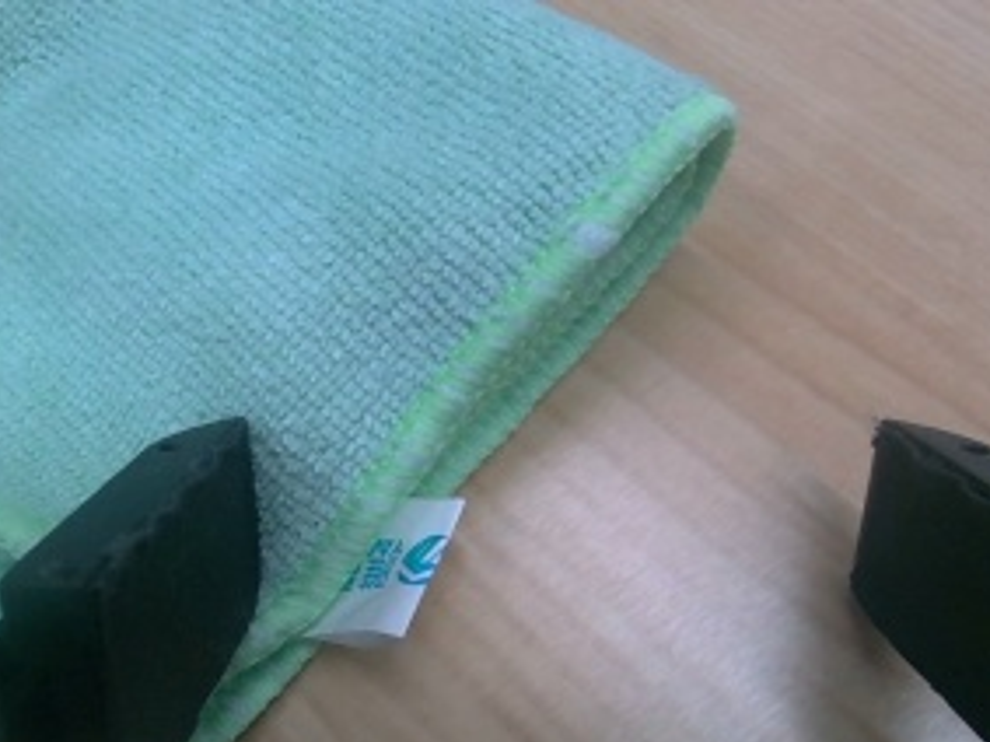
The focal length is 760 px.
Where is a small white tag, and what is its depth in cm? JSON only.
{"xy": [372, 614], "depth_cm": 8.8}
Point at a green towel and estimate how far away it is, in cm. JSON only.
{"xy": [306, 215], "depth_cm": 9.5}
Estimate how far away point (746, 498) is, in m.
0.106
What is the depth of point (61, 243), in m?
0.103
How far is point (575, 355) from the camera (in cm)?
11.1
